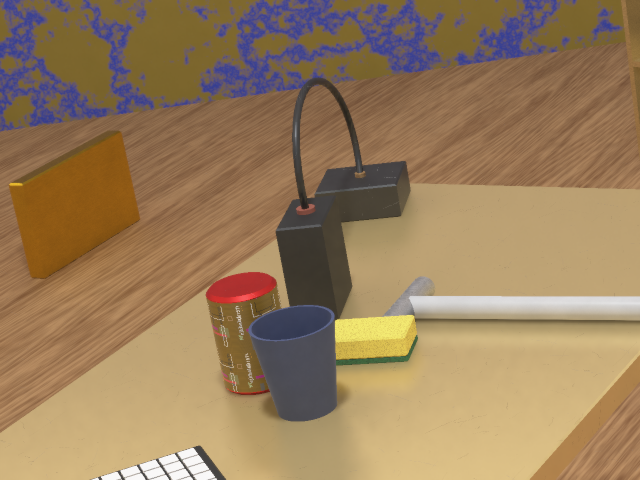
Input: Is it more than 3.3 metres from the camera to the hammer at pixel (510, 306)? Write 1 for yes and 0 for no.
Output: 0
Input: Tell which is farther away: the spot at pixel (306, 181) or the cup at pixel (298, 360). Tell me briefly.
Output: The spot at pixel (306, 181), I'd say.
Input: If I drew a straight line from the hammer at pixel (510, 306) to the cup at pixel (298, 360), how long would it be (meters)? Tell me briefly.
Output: Roughly 0.28 metres.
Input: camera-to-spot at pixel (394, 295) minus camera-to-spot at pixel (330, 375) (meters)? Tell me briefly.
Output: About 0.28 metres.
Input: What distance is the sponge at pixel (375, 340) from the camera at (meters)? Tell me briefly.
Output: The camera is 1.86 metres from the sponge at pixel (375, 340).
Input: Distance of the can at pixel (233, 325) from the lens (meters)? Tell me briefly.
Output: Close to 1.82 metres.
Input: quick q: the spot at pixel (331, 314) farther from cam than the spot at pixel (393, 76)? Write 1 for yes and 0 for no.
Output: 0
